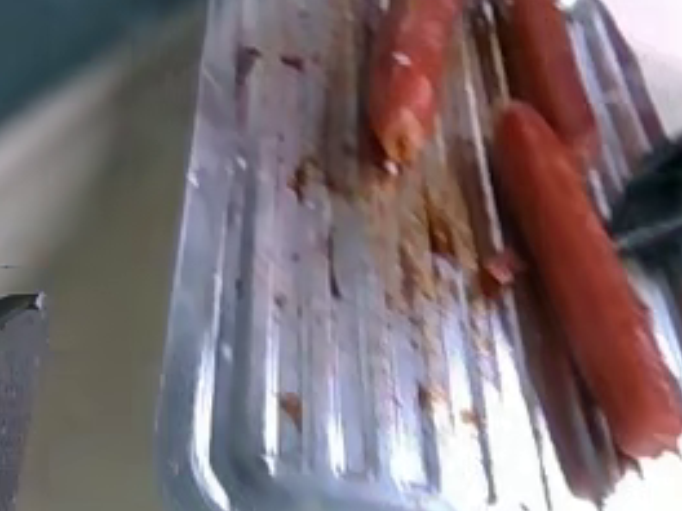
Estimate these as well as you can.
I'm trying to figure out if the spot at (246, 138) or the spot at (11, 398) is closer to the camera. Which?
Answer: The spot at (11, 398)
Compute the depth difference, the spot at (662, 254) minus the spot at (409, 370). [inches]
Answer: 2.3 inches
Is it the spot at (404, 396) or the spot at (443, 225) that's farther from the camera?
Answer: The spot at (443, 225)
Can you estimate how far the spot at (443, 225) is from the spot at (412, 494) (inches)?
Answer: 2.9 inches
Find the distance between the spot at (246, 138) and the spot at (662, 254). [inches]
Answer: 4.4 inches
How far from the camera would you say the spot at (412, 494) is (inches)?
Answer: 7.1 inches
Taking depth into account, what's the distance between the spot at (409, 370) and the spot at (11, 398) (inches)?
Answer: 4.6 inches
